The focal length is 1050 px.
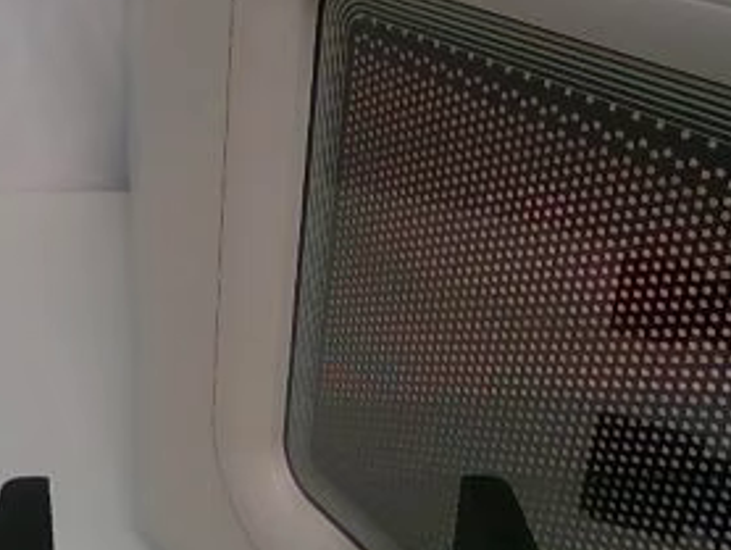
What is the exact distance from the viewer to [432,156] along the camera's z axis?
200mm

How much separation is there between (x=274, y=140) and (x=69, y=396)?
19.9cm

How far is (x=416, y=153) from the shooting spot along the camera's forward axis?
203mm

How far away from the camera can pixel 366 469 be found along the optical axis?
0.781 feet

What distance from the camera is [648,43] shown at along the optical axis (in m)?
0.15

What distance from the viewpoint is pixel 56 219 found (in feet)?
1.70

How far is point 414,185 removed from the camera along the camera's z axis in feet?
0.68

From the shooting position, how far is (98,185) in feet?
1.82

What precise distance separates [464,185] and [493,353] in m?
0.03

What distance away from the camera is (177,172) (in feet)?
0.81

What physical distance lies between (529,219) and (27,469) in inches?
9.02

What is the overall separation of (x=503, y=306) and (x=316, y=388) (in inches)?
2.52

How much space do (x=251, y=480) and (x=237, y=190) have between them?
0.08 meters

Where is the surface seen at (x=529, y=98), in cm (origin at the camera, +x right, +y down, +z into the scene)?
(2.7, -3.0, 17.9)

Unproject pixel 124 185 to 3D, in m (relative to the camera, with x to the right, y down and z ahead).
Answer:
(-0.131, -0.048, 0.558)

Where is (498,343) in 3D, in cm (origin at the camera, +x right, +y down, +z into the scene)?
(2.3, 1.2, 20.0)

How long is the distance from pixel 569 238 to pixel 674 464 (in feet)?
0.14

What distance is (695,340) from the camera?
0.17m
